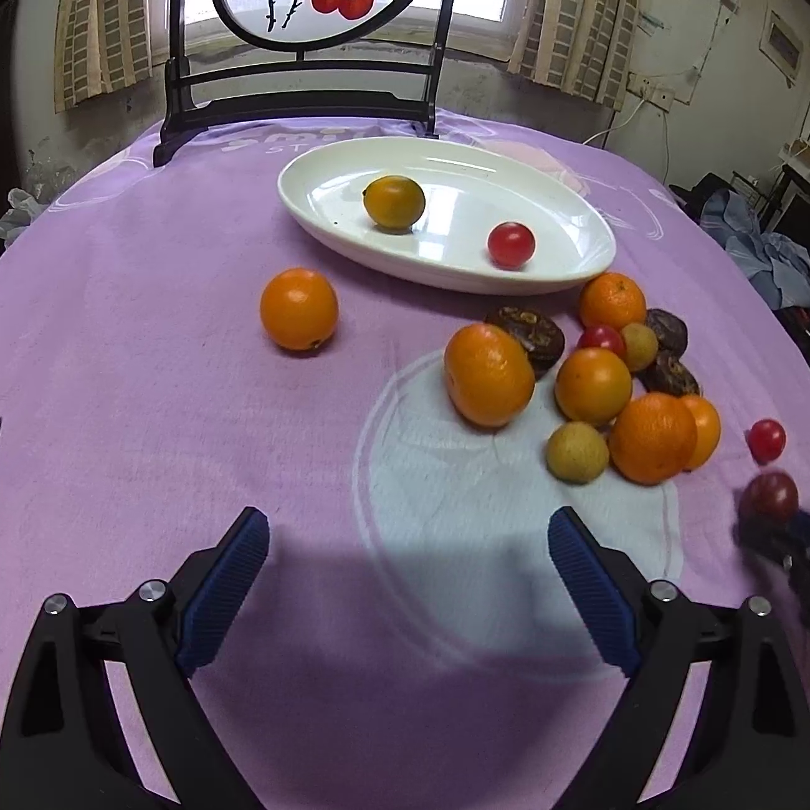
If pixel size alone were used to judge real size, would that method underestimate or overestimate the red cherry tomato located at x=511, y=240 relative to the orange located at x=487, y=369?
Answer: underestimate
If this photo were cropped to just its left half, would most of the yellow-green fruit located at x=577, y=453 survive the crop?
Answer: no
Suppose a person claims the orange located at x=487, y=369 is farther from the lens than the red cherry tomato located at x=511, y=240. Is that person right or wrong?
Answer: wrong
